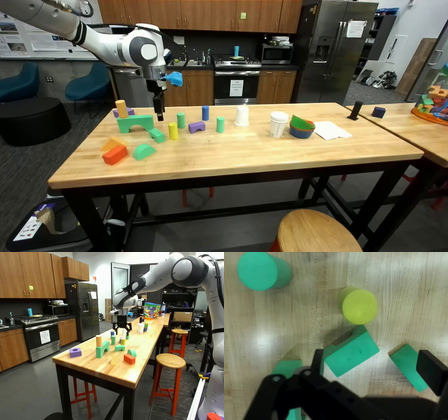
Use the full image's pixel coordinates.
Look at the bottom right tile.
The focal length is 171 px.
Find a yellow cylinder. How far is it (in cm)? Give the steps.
Pixel: (360, 306)
Edge pixels: (352, 323), (361, 289)
Size in pixels = √((361 − 352)² + (323 − 289)²) = 35 px
True size ≈ 3.6 cm
Depth = focal length × true size ÷ size in pixels = 171 × 3.6 ÷ 35 = 17.6 cm
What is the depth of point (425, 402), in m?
0.090
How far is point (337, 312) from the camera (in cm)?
26.1
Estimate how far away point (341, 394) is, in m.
0.086
